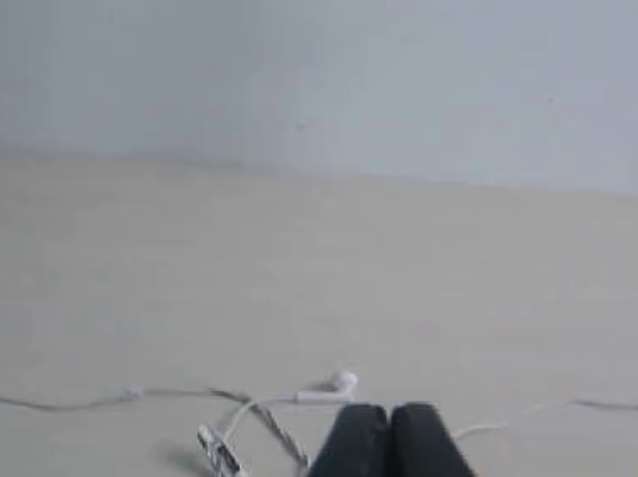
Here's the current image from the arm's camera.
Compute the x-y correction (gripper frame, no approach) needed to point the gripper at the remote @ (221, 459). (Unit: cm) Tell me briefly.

Go 7.5 cm left and 17.2 cm down.

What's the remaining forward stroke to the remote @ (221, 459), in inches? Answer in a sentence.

The remote @ (221, 459) lies ahead of the gripper tips, along the gripper axis, by 9.5 in.

